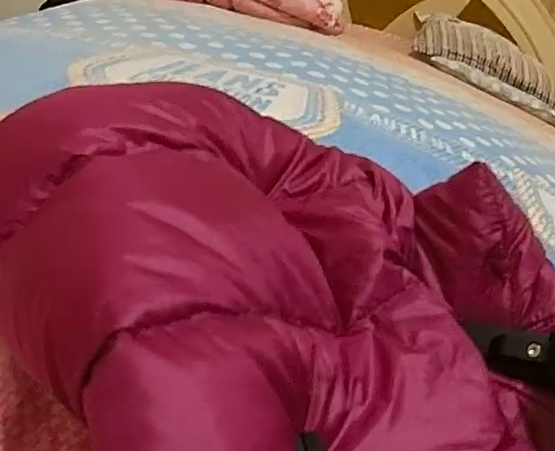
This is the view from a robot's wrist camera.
Of the point at 20,449 and the point at 476,101, the lower depth value goes to the point at 20,449.
The point at 491,287 lies at roughly nineteen centimetres from the camera.
The point at 275,93 sits sixty centimetres from the camera.
